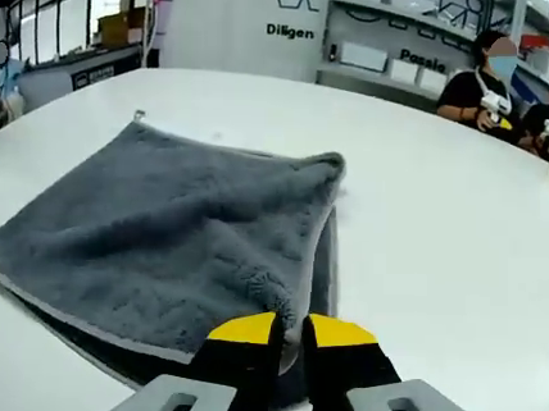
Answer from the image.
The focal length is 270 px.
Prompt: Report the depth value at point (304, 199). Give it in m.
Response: 0.292 m

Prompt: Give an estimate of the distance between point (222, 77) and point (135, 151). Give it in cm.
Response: 61.3 cm

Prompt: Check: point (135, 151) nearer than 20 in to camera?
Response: yes

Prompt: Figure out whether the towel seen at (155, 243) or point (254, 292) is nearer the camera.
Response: point (254, 292)

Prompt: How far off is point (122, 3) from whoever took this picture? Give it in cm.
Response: 261.8 cm

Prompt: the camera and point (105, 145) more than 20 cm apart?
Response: yes

